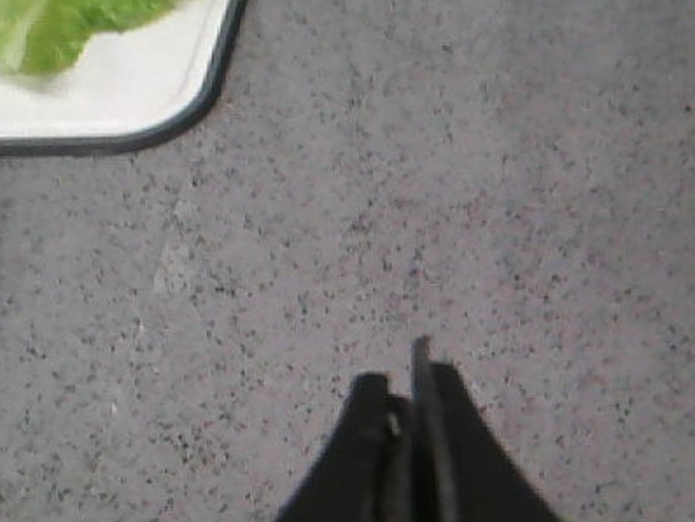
So how far away from us is the spot at pixel (160,459) in this picture? In inches, please. A rough figure will do. approx. 12 inches
The spot at pixel (389,452) vs the spot at pixel (170,356), which is nearer the lens? the spot at pixel (389,452)
If you measured from the camera, would the spot at pixel (44,53) or the spot at pixel (456,496) be closer? the spot at pixel (456,496)
Give me the range from the camera to the spot at pixel (237,500). In inches, please. A rough figure will do. approx. 12 inches
If I drew a straight line from the spot at pixel (160,459) to the spot at pixel (109,49), how long would it be? In inches, please. A rough figure will do. approx. 10 inches
How far from the camera would you say the spot at pixel (109,49) is? In inches, please. A rough figure will do. approx. 18 inches
Using depth, how far is the spot at pixel (389,452) from the spot at pixel (237,500)? In inches, please. A rough figure will do. approx. 9 inches
